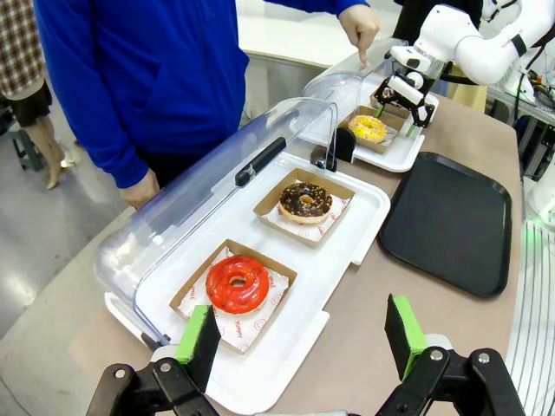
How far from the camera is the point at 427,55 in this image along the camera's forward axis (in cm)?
56.3

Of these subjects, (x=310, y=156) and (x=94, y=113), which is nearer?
(x=94, y=113)

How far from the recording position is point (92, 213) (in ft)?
6.261

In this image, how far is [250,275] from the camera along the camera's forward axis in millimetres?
445

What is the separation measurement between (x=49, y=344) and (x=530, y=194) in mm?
2231

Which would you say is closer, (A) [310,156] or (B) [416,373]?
(B) [416,373]

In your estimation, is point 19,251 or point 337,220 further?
point 19,251

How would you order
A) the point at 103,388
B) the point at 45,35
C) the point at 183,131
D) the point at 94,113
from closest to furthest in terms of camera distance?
the point at 103,388, the point at 45,35, the point at 94,113, the point at 183,131

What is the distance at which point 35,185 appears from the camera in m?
2.152

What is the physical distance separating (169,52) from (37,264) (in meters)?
1.924

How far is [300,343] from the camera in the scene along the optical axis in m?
0.389

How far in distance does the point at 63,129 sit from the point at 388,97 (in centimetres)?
318.0

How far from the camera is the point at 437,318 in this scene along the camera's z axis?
42.6 centimetres

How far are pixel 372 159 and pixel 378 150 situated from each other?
0.054 m

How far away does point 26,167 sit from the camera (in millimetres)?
2328

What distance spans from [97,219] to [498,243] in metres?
2.129

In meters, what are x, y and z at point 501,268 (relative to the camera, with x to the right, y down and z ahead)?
(0.422, 0.105, 0.480)

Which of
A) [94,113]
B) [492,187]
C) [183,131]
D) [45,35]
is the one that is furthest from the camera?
[492,187]

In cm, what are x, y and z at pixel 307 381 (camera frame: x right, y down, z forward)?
(4.0, 22.4, 37.5)

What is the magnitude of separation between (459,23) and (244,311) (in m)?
0.675

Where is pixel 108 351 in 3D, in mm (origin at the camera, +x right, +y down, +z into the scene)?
(-257, 212, 400)

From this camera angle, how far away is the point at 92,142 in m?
0.461

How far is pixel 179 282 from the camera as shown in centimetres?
47.2
